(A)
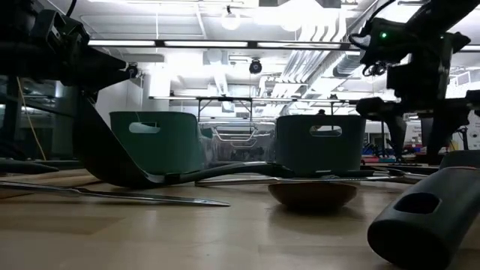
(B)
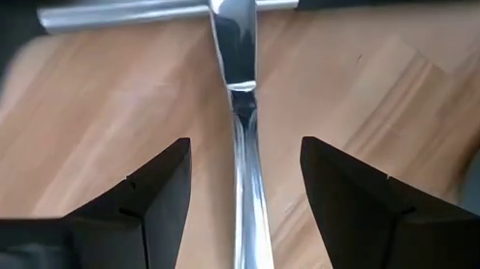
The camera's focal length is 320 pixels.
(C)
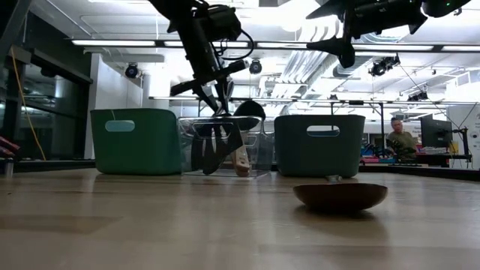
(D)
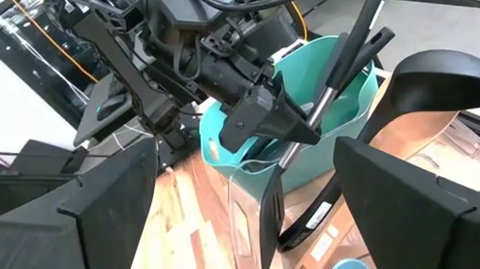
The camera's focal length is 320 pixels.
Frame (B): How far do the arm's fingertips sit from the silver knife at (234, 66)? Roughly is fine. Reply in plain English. Measured from the fingertips, the silver knife at (234, 66) is 4 cm away.
